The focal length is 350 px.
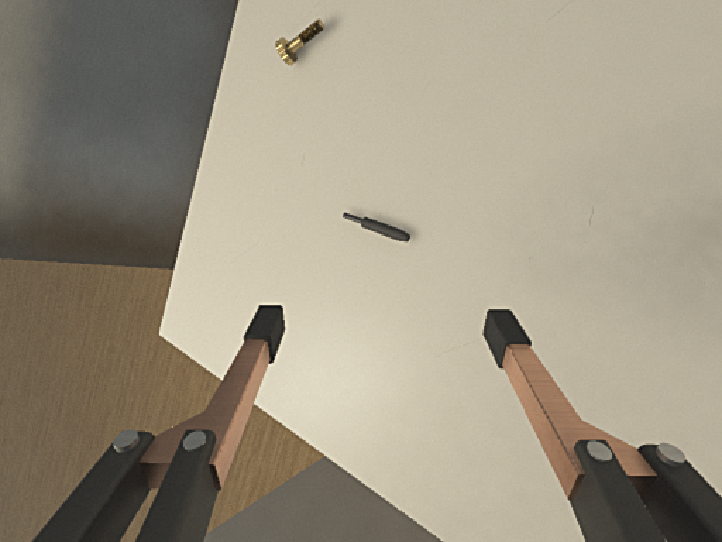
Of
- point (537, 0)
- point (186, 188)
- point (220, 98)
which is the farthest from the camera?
point (186, 188)

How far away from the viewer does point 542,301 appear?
0.615ft

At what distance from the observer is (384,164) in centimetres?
24.0

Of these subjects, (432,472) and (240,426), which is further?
(432,472)

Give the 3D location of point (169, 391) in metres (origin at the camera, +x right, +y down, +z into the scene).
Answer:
(-0.982, 0.620, 1.822)

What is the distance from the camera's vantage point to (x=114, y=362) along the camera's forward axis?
6.926 feet

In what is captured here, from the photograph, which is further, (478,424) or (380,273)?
(380,273)

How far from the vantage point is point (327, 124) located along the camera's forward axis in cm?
26.7

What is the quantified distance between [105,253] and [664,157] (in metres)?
0.688

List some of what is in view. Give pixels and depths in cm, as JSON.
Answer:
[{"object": "plug", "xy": [380, 227], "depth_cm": 23.1}, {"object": "bolt", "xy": [298, 43], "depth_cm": 27.1}]

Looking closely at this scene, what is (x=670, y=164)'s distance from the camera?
0.164 meters

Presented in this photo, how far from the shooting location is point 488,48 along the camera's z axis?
0.209m

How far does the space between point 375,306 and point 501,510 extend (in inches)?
5.21

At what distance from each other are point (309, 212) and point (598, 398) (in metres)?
0.212

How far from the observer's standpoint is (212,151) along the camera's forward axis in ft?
1.099

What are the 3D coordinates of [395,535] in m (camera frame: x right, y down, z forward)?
(0.062, 0.477, 0.639)

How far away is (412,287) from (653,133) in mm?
142

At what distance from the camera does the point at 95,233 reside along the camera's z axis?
0.552 meters
